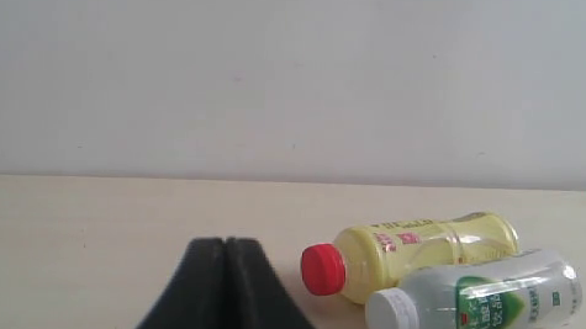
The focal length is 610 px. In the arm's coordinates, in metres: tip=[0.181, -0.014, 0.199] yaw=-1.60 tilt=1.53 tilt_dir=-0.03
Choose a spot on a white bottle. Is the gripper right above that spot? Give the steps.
White bottle: at (443, 309)
Spot straight below the gripper: below the image
Offset right in the image ≈ 0.173 m
Offset up in the image ≈ 0.254 m
Image right, in the arm's axes = (cos(yaw), sin(yaw)) = (cos(-1.60), sin(-1.60)) = (-0.029, -1.000)
Image up, in the arm's axes = (-sin(yaw), cos(yaw)) = (1.000, -0.029)
Move = offset right · image right + offset up · image up = 0.173 · (-0.029, -1.000) + 0.254 · (1.000, -0.029) = (0.249, -0.180) m
New position = tip + move = (0.181, -0.014) + (0.249, -0.180) = (0.430, -0.194) m
Length of the move = √(0.249² + (-0.180)²) = 0.307 m
Lined up (within 0.02 m)? 0.307 ≥ 0.02, so no
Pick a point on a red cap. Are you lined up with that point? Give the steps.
Red cap: at (322, 269)
Spot straight below the gripper: below the image
Offset right in the image ≈ 0.096 m
Offset up in the image ≈ 0.309 m
Image right, in the arm's axes = (cos(yaw), sin(yaw)) = (cos(-1.60), sin(-1.60)) = (-0.029, -1.000)
Image up, in the arm's axes = (-sin(yaw), cos(yaw)) = (1.000, -0.029)
Move = offset right · image right + offset up · image up = 0.096 · (-0.029, -1.000) + 0.309 · (1.000, -0.029) = (0.306, -0.105) m
New position = tip + move = (0.181, -0.014) + (0.306, -0.105) = (0.487, -0.119) m
Length of the move = √(0.306² + (-0.105)²) = 0.324 m
Lined up (within 0.02 m)? 0.324 ≥ 0.02, so no
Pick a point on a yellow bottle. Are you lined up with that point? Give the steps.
Yellow bottle: at (369, 256)
Spot straight below the gripper: below the image
Offset right in the image ≈ 0.133 m
Offset up in the image ≈ 0.312 m
Image right, in the arm's axes = (cos(yaw), sin(yaw)) = (cos(-1.60), sin(-1.60)) = (-0.029, -1.000)
Image up, in the arm's axes = (-sin(yaw), cos(yaw)) = (1.000, -0.029)
Move = offset right · image right + offset up · image up = 0.133 · (-0.029, -1.000) + 0.312 · (1.000, -0.029) = (0.308, -0.142) m
New position = tip + move = (0.181, -0.014) + (0.308, -0.142) = (0.489, -0.156) m
Length of the move = √(0.308² + (-0.142)²) = 0.339 m
Lined up (within 0.02 m)? 0.339 ≥ 0.02, so no
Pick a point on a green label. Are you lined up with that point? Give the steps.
Green label: at (487, 308)
Spot straight below the gripper: below the image
Offset right in the image ≈ 0.208 m
Offset up in the image ≈ 0.262 m
Image right, in the arm's axes = (cos(yaw), sin(yaw)) = (cos(-1.60), sin(-1.60)) = (-0.029, -1.000)
Image up, in the arm's axes = (-sin(yaw), cos(yaw)) = (1.000, -0.029)
Move = offset right · image right + offset up · image up = 0.208 · (-0.029, -1.000) + 0.262 · (1.000, -0.029) = (0.256, -0.216) m
New position = tip + move = (0.181, -0.014) + (0.256, -0.216) = (0.437, -0.230) m
Length of the move = √(0.256² + (-0.216)²) = 0.335 m
Lined up (within 0.02 m)? 0.335 ≥ 0.02, so no
